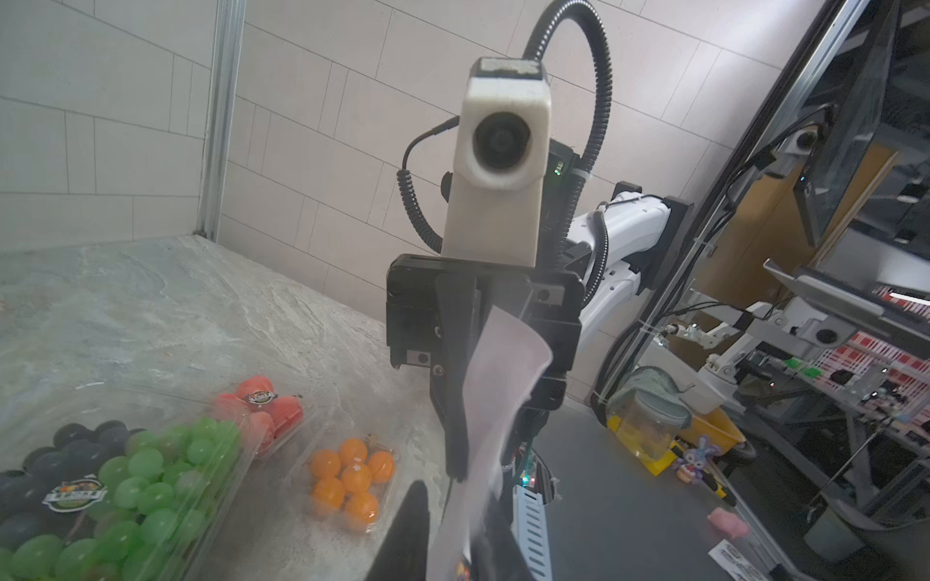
**Question:** What is the forward (approach-axis) distance from the jaw tips to the large grape box at (151, 478)? Round it. Reply in plain English.
**Answer:** 9 cm along the approach axis.

**Question:** How much more forward travel do the fingers need to be level with the red box at (271, 417)? Round it. Reply in plain English.
**Answer:** About 20 cm.

**Question:** Is the large grape box at (151, 478) left or right of the gripper, and by how much? Round it. Reply in plain English.
**Answer:** It comes to 21 cm left.

